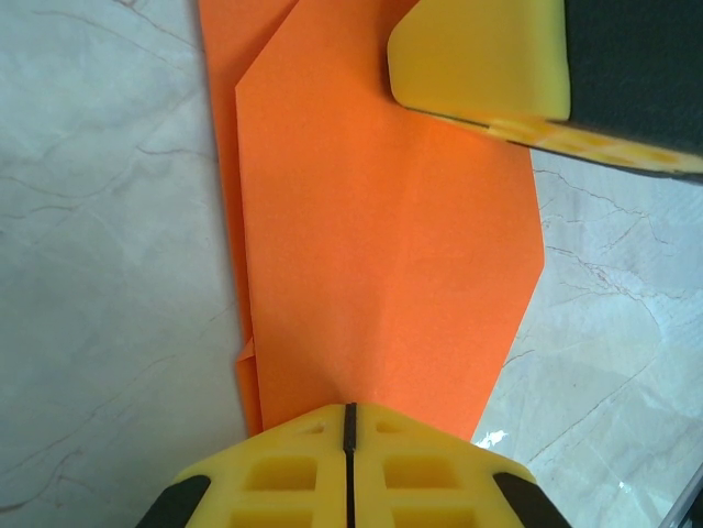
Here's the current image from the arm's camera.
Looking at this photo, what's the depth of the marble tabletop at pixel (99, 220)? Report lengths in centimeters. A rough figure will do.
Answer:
7
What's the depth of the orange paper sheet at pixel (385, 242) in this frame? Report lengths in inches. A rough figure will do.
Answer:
4
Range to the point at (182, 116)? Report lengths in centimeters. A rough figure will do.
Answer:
7
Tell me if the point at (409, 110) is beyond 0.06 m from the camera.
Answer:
Yes.
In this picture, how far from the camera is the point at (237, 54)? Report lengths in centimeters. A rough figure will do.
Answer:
8
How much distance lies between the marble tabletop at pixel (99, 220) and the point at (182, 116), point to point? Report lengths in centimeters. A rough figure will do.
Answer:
2
